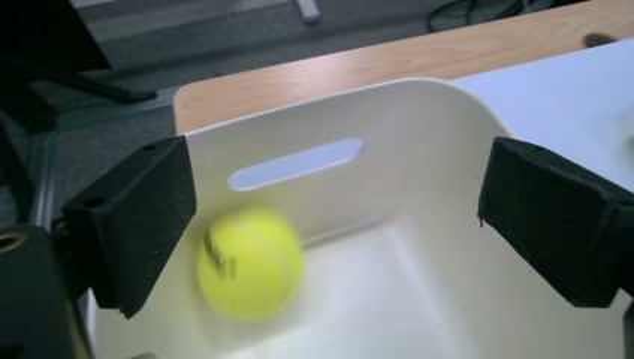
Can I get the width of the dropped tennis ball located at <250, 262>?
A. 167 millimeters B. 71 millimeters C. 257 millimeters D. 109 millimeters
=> B
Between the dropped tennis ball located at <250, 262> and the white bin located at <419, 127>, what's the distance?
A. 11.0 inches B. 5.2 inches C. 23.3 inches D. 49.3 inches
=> B
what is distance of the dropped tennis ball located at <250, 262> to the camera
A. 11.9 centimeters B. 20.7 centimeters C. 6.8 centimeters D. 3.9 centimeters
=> B
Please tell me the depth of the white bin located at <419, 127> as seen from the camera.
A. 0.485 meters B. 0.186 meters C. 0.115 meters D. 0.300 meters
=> B
